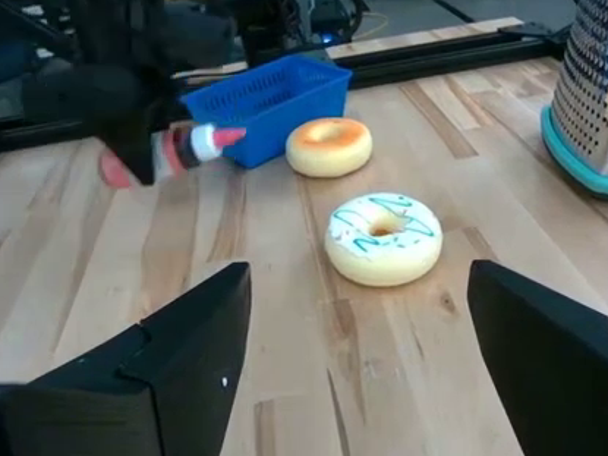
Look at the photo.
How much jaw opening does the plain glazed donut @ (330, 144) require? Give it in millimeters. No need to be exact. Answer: 79 mm
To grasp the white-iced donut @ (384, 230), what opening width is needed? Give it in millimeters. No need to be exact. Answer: 78 mm
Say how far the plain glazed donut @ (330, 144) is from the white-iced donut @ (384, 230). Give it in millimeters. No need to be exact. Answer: 125 mm
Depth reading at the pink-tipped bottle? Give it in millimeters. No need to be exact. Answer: 370 mm
